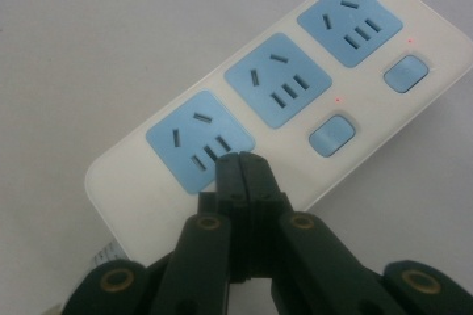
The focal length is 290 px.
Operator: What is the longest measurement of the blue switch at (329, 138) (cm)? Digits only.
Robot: 1.7
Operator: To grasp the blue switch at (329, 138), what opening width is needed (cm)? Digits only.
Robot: 1.1
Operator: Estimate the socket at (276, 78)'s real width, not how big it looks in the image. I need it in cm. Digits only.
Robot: 3.3
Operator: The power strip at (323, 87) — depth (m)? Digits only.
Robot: 0.118
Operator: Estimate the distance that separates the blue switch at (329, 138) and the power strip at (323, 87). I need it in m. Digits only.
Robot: 0.022
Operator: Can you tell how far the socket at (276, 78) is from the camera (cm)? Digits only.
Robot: 12.1
